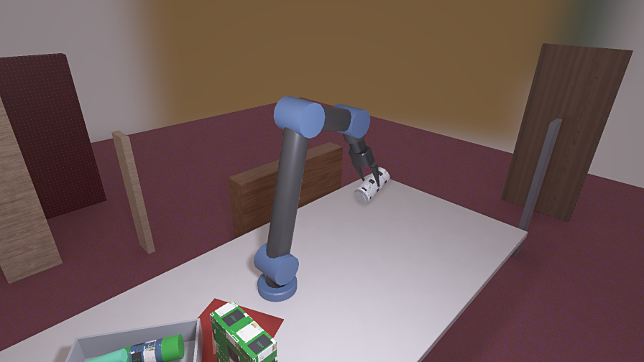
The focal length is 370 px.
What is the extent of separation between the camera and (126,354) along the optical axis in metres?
0.884

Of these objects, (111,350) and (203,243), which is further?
(203,243)

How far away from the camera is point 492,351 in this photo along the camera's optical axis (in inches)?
77.41

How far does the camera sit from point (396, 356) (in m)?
0.979

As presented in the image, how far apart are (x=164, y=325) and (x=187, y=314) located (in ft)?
0.436

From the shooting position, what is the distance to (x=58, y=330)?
1037 millimetres

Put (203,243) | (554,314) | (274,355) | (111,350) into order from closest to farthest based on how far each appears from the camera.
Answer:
(274,355) → (111,350) → (554,314) → (203,243)

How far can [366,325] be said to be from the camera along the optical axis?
107.0 centimetres

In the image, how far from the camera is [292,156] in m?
1.018

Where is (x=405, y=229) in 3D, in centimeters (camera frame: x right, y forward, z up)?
(34.7, 152.3, -20.1)

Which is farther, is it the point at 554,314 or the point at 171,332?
the point at 554,314

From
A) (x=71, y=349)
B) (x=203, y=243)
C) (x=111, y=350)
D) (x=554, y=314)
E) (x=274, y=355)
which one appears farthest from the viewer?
(x=203, y=243)

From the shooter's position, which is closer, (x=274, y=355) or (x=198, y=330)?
(x=274, y=355)

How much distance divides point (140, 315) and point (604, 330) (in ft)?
7.975

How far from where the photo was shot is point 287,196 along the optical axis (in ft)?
3.451

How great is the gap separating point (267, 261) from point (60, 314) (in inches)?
70.48

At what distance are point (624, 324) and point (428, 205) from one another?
1532 millimetres

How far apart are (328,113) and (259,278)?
1.881 ft

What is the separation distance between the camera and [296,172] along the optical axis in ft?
3.396

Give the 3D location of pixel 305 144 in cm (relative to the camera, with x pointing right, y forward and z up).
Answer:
(-4.5, 102.5, 10.1)

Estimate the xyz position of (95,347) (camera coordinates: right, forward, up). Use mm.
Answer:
(-582, 944, -428)

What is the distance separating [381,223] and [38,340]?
1200 millimetres

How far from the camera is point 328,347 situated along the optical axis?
3.287 feet
